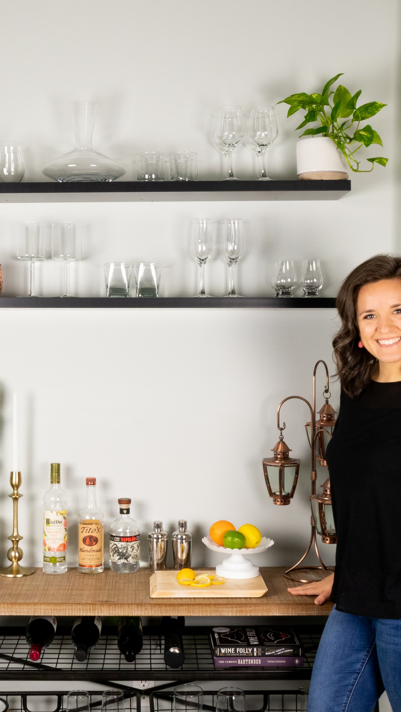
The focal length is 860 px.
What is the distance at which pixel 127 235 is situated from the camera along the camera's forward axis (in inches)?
109

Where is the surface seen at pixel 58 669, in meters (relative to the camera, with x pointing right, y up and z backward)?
(-0.40, -0.89, -2.44)

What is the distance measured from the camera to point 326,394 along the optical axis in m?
2.63

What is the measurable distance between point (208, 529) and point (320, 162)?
1.22 m

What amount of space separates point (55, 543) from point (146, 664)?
18.1 inches

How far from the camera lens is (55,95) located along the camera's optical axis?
277 cm

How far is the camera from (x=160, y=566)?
105 inches

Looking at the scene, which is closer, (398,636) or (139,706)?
(398,636)

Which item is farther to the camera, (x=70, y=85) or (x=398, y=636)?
(x=70, y=85)

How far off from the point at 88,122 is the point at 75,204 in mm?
259

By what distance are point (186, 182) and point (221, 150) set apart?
0.20m

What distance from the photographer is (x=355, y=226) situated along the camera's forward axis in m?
2.77

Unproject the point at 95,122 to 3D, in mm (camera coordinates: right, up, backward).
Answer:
(-333, 740, -2749)

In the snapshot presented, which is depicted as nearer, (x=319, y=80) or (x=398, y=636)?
(x=398, y=636)

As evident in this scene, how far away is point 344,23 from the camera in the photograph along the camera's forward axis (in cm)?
276

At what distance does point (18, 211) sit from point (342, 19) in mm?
1204

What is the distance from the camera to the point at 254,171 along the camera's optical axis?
2.77 m

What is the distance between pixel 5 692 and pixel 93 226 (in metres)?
1.49

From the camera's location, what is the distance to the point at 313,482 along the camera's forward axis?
2.58 m

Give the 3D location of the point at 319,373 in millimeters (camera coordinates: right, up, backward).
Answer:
(386, -58, -2771)

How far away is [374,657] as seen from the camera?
2174 mm
